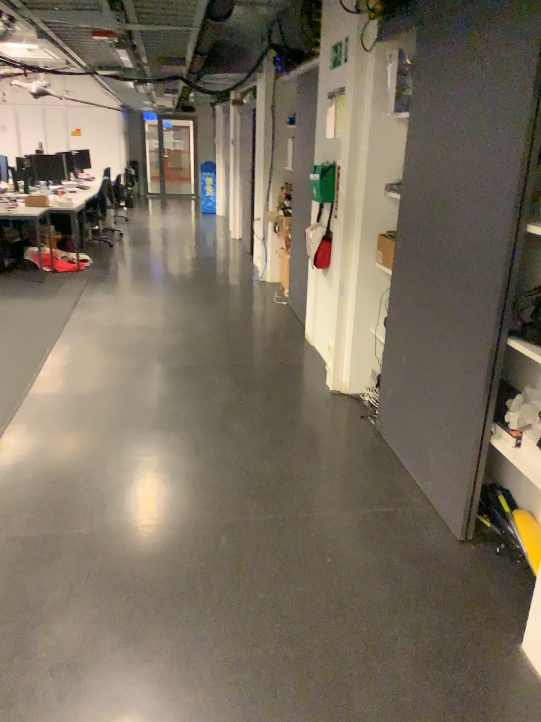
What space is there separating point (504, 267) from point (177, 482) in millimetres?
1683

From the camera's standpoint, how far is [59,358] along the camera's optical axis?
4250 mm

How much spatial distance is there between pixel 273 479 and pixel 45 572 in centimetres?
109

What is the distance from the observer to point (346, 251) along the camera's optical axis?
3740 millimetres

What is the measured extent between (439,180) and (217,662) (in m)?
1.99

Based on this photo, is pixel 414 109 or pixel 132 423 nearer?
pixel 414 109

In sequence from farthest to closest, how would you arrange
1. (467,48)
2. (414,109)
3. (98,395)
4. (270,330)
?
(270,330) → (98,395) → (414,109) → (467,48)

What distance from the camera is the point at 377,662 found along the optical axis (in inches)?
72.3

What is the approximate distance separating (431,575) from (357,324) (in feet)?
5.82

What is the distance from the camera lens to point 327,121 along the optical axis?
13.5 ft

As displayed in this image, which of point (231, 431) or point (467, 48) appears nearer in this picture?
point (467, 48)

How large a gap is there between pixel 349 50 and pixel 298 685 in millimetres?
3336

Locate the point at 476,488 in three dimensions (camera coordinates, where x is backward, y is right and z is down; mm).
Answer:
(-2342, 810, 528)

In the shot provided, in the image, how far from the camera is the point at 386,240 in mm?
3148

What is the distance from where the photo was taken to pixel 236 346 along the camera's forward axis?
15.0 ft

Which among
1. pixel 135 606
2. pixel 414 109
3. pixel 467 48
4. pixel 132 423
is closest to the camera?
pixel 135 606

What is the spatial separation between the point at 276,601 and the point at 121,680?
1.87 ft

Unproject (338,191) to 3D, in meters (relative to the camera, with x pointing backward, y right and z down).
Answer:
(-3.85, 0.44, -1.04)

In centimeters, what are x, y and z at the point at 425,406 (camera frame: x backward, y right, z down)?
(-269, 70, 24)

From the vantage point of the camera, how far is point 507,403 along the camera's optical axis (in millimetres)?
2270

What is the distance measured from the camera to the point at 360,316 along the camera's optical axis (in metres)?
3.65

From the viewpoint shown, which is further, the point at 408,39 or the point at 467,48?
the point at 408,39

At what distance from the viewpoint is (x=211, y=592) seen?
2.11 metres
